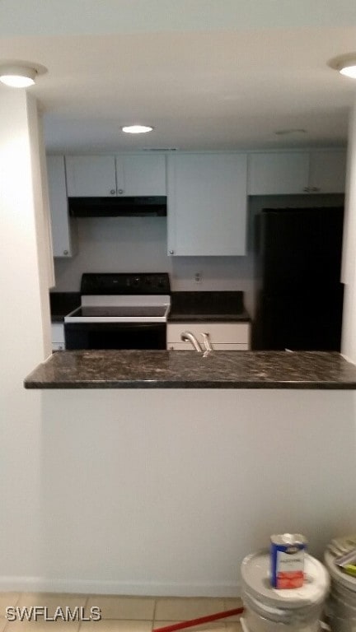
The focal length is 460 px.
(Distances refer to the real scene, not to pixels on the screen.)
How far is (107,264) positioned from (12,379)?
2.15 metres

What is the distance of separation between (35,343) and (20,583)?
1052 mm

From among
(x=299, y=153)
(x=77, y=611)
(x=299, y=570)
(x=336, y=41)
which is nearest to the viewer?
(x=336, y=41)

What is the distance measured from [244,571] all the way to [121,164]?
274 centimetres

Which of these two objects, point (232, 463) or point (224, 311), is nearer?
point (232, 463)

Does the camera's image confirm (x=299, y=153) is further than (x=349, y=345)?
Yes

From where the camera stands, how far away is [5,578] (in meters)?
1.99

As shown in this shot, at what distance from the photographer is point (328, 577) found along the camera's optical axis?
64.9 inches

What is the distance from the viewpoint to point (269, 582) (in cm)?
162

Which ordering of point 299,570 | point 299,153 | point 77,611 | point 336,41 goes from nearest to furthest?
point 336,41
point 299,570
point 77,611
point 299,153

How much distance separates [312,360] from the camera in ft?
6.12

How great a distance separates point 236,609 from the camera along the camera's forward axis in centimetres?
185

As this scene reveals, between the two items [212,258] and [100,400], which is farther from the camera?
[212,258]

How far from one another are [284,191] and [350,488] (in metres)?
2.19

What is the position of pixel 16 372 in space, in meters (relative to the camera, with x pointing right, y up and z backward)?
(-0.65, -0.23, -1.85)

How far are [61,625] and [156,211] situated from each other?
2.59 metres

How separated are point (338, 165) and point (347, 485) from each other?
230 cm

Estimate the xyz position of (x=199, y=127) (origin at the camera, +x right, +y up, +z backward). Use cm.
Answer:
(11, 97, -238)

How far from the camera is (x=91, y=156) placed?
339 centimetres

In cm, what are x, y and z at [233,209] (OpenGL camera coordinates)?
(41, 79, -342)

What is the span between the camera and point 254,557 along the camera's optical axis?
1739 millimetres

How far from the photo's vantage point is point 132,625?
1.81 meters

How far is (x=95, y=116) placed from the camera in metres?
2.08
